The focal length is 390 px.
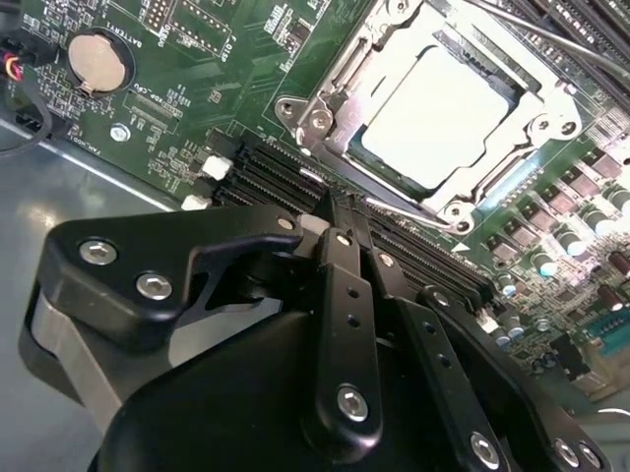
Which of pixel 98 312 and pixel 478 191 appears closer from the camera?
pixel 98 312

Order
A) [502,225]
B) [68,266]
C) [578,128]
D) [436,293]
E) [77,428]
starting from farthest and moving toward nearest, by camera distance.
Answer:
[77,428]
[502,225]
[578,128]
[436,293]
[68,266]

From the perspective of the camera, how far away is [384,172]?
0.16m

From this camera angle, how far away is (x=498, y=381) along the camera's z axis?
0.310 ft

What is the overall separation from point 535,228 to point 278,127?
0.12m

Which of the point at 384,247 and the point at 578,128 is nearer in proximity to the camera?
the point at 578,128

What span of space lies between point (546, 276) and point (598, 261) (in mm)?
24

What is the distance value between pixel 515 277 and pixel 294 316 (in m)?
0.15

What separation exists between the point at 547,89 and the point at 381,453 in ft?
0.46

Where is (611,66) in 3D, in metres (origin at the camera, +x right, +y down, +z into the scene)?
(0.105, -0.059, 0.136)

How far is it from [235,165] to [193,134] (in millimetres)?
22

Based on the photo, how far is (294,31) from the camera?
0.14 metres

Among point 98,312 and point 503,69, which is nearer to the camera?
point 98,312

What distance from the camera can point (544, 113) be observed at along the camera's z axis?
14.2 centimetres

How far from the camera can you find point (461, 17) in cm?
12.8

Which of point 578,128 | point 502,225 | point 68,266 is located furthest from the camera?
point 502,225

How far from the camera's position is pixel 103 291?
64mm

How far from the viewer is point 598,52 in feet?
0.44

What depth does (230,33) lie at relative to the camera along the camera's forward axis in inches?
5.37

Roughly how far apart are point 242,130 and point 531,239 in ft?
0.44

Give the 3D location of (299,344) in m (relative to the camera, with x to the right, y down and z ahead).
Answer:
(-0.003, 0.022, 0.079)

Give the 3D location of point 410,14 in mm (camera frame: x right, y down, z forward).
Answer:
(32, -71, 125)

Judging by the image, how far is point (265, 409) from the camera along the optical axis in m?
0.06
